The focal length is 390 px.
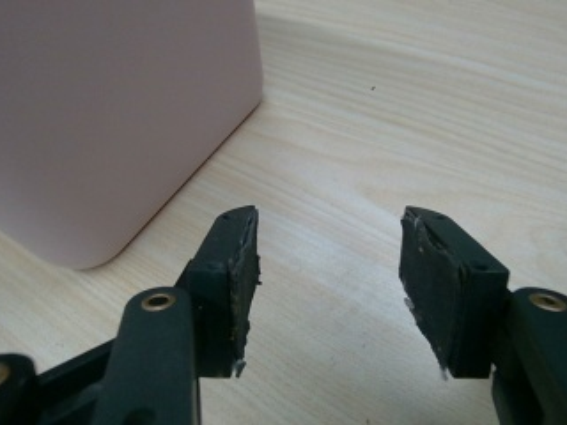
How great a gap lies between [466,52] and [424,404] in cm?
21.2

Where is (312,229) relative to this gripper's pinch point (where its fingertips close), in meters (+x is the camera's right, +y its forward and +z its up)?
(0.001, 0.065, -0.001)

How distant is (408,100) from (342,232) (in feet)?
0.322

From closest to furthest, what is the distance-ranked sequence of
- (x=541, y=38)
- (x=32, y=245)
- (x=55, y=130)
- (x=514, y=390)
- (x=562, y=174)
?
1. (x=514, y=390)
2. (x=55, y=130)
3. (x=32, y=245)
4. (x=562, y=174)
5. (x=541, y=38)

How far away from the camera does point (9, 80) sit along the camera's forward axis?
9.6 centimetres

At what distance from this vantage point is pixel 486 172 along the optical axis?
0.610ft

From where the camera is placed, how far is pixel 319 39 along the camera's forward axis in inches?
10.22

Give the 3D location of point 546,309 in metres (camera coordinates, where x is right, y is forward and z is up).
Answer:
(0.045, 0.064, -0.016)

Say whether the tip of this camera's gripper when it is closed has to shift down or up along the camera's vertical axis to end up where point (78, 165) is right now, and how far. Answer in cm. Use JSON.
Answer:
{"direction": "up", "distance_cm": 2.3}

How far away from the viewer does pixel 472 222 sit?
171 millimetres

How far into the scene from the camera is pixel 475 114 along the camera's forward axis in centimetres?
20.9

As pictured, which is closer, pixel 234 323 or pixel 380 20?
pixel 234 323

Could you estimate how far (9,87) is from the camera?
0.337 ft

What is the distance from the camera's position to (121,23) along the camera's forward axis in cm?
13.0

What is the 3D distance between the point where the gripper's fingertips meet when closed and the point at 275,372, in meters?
0.064

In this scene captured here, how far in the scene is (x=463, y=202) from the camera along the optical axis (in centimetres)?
17.8

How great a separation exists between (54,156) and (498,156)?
196 mm

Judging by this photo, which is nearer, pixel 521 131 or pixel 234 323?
pixel 234 323

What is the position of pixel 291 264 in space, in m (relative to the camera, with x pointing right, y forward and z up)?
(0.004, 0.168, -0.023)

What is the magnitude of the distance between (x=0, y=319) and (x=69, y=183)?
74mm

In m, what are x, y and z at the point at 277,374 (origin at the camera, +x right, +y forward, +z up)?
(-0.002, 0.143, -0.060)

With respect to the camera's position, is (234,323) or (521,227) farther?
(521,227)

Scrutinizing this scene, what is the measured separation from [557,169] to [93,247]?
0.716ft

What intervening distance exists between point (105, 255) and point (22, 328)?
0.140ft

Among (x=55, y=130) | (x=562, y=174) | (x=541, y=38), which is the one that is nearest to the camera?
(x=55, y=130)

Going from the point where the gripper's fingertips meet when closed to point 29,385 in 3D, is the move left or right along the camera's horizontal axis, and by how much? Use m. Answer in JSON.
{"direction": "left", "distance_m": 0.049}

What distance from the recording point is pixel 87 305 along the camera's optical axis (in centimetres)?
16.5
